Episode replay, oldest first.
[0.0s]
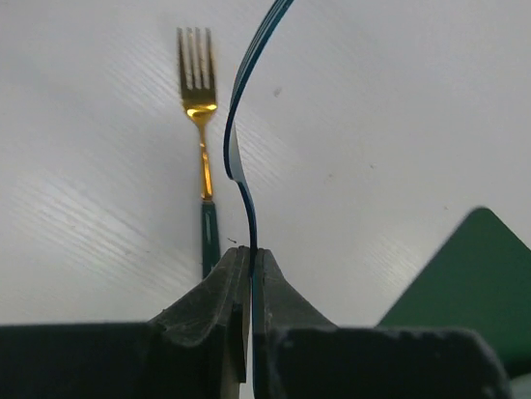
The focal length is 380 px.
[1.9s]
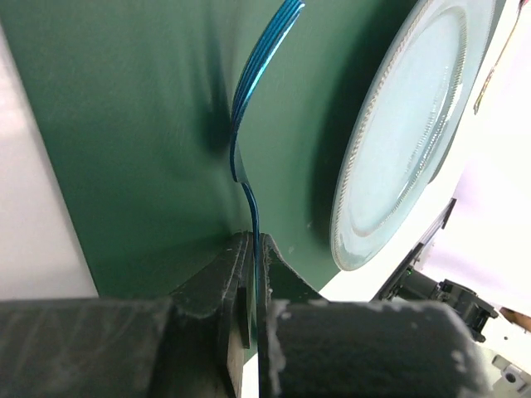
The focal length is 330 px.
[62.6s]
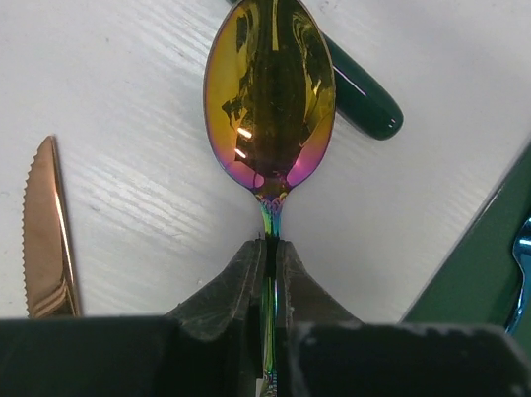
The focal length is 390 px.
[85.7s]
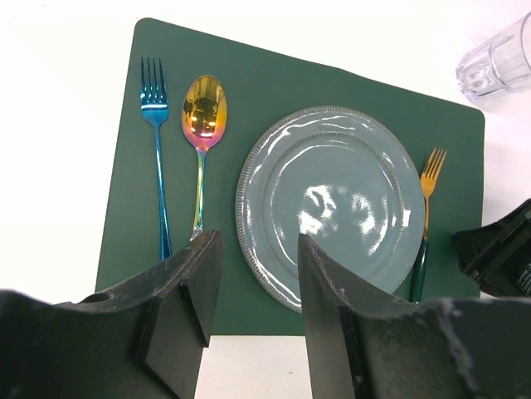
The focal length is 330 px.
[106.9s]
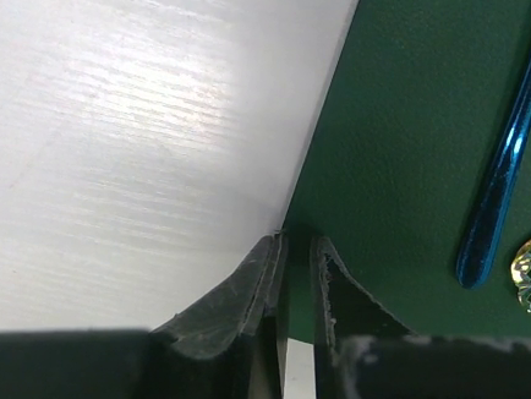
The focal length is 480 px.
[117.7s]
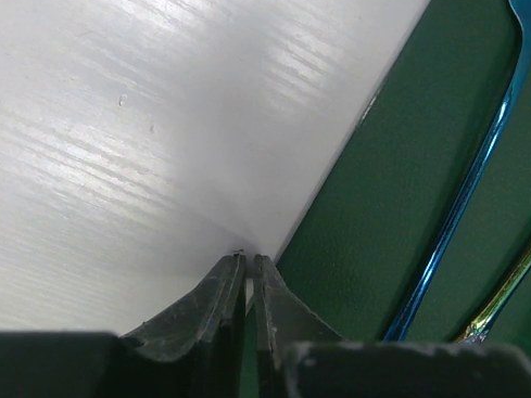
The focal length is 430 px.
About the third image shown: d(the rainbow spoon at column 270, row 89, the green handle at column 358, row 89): 3.3cm
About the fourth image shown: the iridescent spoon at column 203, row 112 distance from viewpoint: 29.9cm
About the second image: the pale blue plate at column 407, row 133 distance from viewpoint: 25.2cm
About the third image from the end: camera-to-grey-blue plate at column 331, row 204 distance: 35.3cm
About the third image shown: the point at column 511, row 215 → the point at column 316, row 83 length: 9.7cm
